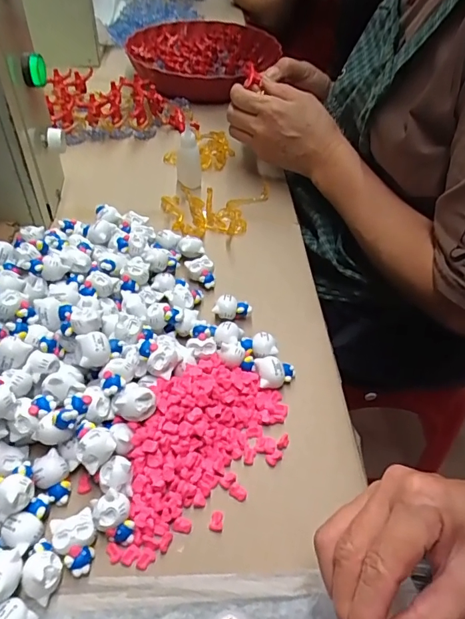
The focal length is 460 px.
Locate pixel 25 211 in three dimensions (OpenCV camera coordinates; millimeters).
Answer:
(-209, -99, 467)

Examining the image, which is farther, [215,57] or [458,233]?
[215,57]

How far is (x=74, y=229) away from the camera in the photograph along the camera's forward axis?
1.526 ft

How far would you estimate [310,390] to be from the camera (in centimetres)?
38.0

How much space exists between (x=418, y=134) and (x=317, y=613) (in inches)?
14.74

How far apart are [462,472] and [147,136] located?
4.675ft

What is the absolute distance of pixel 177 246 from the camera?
463 mm

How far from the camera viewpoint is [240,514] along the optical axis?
0.31 m

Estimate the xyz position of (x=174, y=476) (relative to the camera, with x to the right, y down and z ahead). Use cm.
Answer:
(-3.9, 11.4, 31.5)

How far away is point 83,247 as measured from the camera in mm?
439

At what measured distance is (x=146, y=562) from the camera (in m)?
0.29

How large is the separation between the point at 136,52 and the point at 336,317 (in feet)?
1.75

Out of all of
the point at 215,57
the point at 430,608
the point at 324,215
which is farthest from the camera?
the point at 215,57

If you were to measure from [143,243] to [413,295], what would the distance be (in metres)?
0.27

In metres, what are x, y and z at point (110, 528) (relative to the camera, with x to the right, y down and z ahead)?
(-0.076, 0.137, 0.288)

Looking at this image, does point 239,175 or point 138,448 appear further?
point 239,175

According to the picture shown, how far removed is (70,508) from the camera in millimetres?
308

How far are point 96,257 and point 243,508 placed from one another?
0.27m

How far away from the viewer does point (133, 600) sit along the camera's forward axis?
10.88 inches

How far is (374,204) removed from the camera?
1.531 feet

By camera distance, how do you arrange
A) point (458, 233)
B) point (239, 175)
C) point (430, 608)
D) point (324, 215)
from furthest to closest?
1. point (239, 175)
2. point (324, 215)
3. point (458, 233)
4. point (430, 608)

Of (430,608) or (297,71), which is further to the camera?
(297,71)

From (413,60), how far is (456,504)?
0.35 metres
